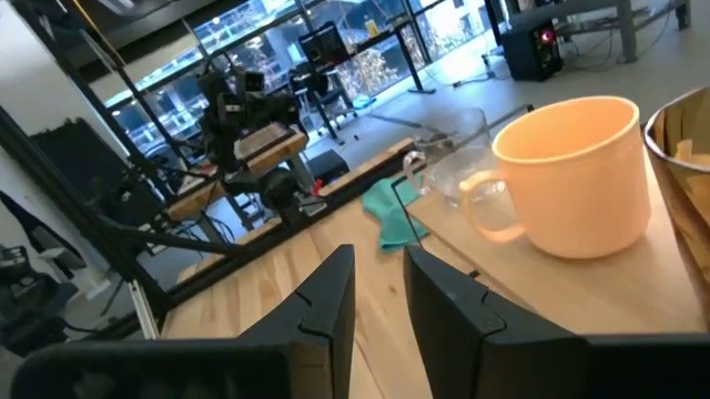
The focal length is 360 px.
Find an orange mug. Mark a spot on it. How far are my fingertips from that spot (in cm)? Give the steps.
Where the fingertips would meet: pixel (388, 262), depth ≈ 10.9 cm
Orange mug: pixel (585, 198), depth ≈ 21.7 cm
Ahead = object depth - fingertip depth = 21.7 - 10.9 = 10.8 cm
Right of the fingertips ≈ 12.9 cm
Down from the fingertips ≈ -1.9 cm
Distance = √(ahead² + right² + down²) = √(10.8² + 12.9² + (-1.9)²) = 16.9 cm
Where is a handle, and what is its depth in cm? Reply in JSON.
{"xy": [499, 236], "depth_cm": 27.7}
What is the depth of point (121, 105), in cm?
429.5
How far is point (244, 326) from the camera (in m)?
0.64
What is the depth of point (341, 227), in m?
0.79
